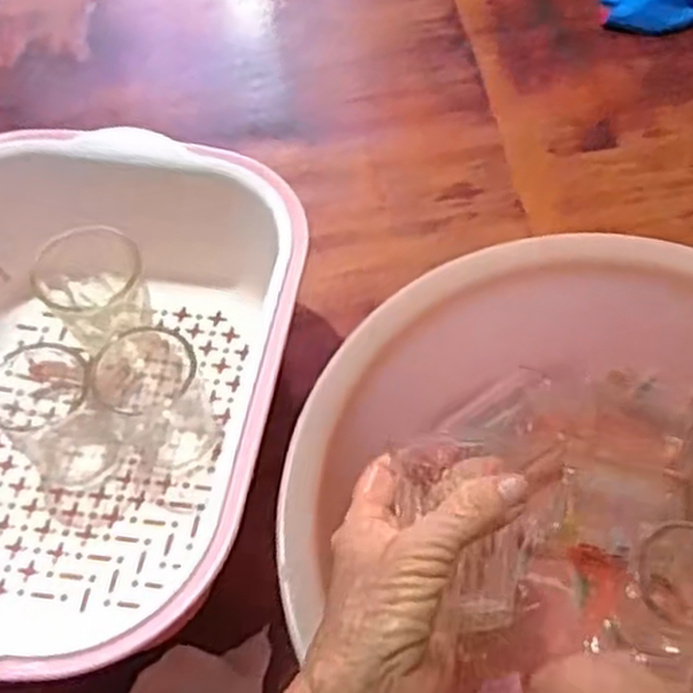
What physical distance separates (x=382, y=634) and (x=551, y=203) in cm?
40.5

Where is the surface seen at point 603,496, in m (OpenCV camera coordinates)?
(0.156, 0.089, 0.496)

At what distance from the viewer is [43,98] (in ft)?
2.427

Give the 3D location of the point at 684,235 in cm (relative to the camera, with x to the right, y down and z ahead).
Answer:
(25.4, -8.3, 60.4)

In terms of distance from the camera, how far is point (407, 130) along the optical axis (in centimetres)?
68.7

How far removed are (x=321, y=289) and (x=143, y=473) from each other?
17.7 cm

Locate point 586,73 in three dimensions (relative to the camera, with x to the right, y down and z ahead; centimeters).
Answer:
(20.7, -23.3, 69.8)

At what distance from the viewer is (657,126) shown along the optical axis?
0.658 m

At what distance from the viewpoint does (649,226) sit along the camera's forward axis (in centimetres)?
61.1

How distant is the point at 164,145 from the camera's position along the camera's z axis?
1.731 feet

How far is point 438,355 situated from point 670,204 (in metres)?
0.257

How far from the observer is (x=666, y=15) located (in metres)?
0.724

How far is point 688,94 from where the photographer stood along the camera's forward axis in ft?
2.221

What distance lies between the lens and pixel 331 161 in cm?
68.2

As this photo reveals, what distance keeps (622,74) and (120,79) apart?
42.5cm

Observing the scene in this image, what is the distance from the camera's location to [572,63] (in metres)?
0.705

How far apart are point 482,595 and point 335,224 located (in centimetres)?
35.2
